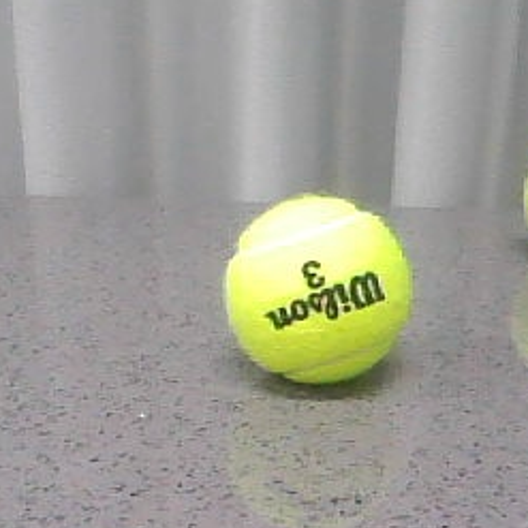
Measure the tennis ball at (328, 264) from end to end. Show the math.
Actual size ~ 6.5 cm
Opposite edges: (282, 374), (354, 205)
Size in pixels = sqrt((354 - 282)**2 + (374 - 205)**2) = 184 px
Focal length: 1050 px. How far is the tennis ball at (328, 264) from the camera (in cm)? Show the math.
Distance = focal length * actual size / size in pixels = 1050 * 6.5 / 184 = 37.1 cm
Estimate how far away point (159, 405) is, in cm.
37.7
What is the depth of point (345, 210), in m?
0.373
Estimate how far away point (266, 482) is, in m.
0.324
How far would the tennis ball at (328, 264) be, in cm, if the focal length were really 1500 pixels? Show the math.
Distance = focal length * actual size / size in pixels = 1500 * 6.5 / 184 = 53.0 cm
